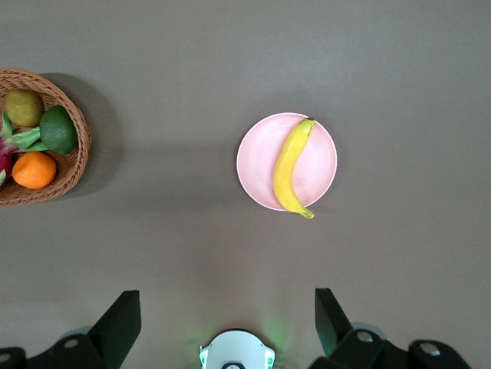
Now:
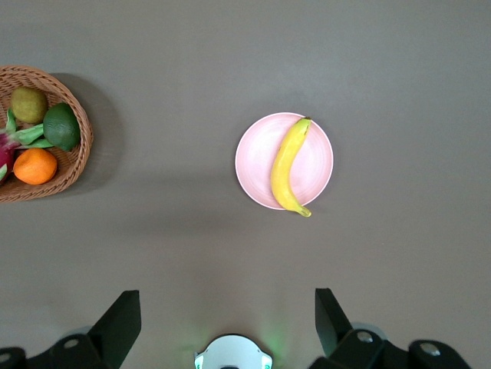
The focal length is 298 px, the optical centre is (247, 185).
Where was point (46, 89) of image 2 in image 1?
[40, 91]
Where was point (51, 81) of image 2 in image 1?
[44, 83]
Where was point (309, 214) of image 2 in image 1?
[312, 215]
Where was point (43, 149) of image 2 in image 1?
[41, 152]
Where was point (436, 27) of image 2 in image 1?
[449, 19]
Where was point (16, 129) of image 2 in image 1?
[13, 132]
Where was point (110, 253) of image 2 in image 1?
[113, 253]
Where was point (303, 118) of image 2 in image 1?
[306, 118]
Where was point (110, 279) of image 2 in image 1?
[115, 278]
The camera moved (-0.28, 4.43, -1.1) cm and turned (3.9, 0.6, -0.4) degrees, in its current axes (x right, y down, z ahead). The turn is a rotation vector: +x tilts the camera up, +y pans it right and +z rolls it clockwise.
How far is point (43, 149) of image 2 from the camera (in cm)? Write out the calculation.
In image 1: (41, 152)
Lens distortion: small
Corrected for the turn = (41, 152) rotated by (-3.9, -0.6, 0.4) degrees = (38, 171)
Shift in y = 171 - 149 = 22 px
Pixels from centre = 171 - 185 = -14 px
Depth = (focal length × move down - pixels from centre × move ahead) / shift = (298 × 4.43 - (-14) × (-1.1)) / 22 = (1320.14 - 15.4) / 22 = 1304.74 / 22 = 59.3 cm
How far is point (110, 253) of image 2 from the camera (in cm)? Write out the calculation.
In image 1: (113, 253)
Lens distortion: small
Corrected for the turn = (113, 253) rotated by (-3.9, -0.6, 0.4) degrees = (106, 274)
Shift in y = 274 - 253 = 21 px
Pixels from centre = 274 - 185 = 89 px
Depth = (focal length × move down - pixels from centre × move ahead) / shift = (298 × 4.43 - 89 × (-1.1)) / 21 = (1320.14 - (-97.9)) / 21 = 1418.04 / 21 = 67.5 cm
